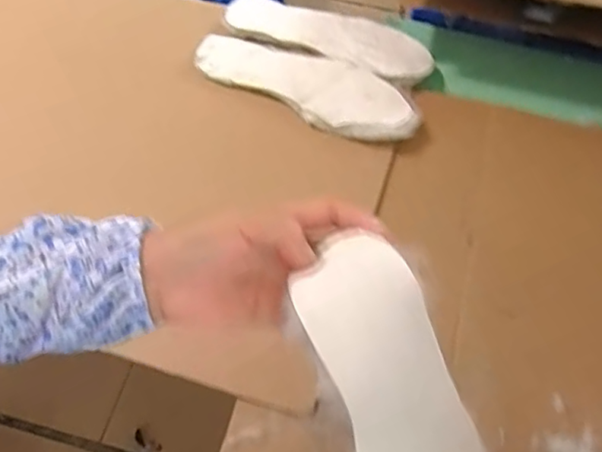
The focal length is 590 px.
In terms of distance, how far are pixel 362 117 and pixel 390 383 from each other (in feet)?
1.33

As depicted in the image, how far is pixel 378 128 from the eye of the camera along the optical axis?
0.68m

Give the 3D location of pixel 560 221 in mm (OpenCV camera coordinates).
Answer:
(271, -4, 615)

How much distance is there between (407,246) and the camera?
0.62 m

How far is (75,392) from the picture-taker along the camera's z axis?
127.2 cm

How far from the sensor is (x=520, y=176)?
0.65 meters

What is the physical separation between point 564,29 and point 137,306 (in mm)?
635

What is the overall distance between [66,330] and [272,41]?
0.54m

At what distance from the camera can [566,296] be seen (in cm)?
57.5

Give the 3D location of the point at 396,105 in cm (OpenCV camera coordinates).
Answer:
(11.2, -14.1, 69.0)

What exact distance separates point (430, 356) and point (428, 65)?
49.7cm

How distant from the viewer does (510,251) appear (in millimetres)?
601

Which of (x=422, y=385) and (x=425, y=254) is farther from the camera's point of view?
(x=425, y=254)

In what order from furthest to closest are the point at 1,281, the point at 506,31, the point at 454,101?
the point at 506,31 > the point at 454,101 > the point at 1,281

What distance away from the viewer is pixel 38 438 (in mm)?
1206

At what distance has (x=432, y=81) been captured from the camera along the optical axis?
29.20 inches

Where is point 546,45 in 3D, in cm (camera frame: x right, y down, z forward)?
(33.9, -24.9, 80.6)

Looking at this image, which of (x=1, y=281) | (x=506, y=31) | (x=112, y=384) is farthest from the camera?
(x=112, y=384)

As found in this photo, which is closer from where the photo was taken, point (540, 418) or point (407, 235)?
point (540, 418)

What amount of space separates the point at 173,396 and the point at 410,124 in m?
0.86

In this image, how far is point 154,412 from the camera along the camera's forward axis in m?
1.25

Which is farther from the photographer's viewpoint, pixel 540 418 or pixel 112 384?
pixel 112 384

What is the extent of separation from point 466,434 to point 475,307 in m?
0.24
